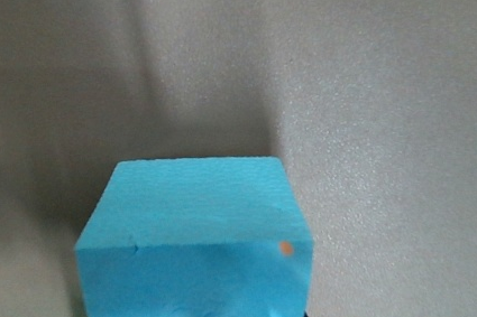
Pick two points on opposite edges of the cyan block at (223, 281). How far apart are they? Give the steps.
True size: about 5.7 cm
Edges: (81, 281), (309, 281)
Size in the image = 309 - 81 = 228 px
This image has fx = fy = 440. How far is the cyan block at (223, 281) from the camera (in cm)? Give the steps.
Distance = focal length * true size / size in the image = 440 * 5.7 / 228 = 11.0 cm
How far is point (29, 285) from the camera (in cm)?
17.9
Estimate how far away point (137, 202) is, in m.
0.127
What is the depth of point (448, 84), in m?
0.165
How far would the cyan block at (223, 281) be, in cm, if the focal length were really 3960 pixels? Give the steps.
Distance = focal length * true size / size in the image = 3960 * 5.7 / 228 = 99.0 cm
